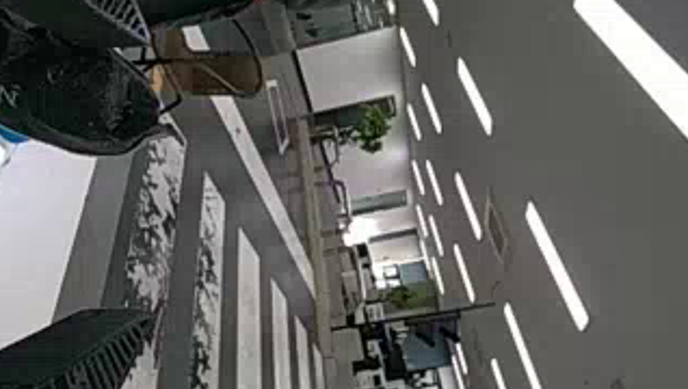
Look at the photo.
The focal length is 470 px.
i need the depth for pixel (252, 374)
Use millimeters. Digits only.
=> 3525
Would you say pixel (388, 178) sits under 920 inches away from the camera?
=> yes
